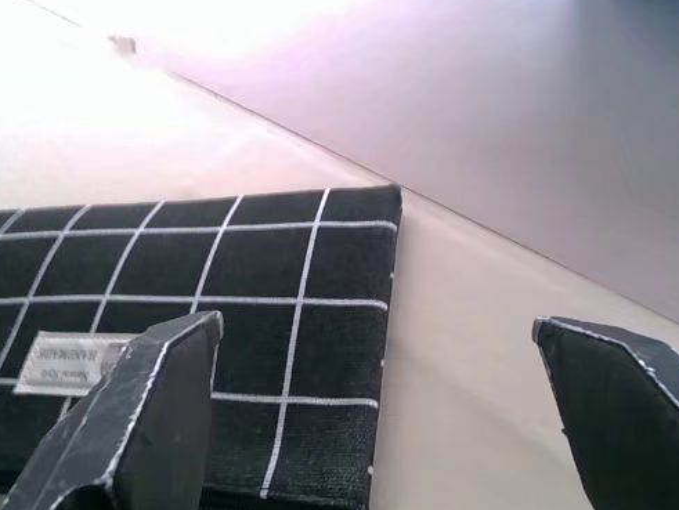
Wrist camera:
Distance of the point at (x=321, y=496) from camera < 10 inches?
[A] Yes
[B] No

A

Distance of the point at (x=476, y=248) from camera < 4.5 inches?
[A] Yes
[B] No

B

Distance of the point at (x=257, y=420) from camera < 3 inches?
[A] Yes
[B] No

B

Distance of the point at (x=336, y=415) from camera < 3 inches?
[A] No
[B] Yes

A

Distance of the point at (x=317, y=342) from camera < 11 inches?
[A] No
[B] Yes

B

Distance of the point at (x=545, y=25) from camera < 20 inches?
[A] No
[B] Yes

B

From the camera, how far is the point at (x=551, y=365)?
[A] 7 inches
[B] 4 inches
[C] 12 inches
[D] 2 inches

B

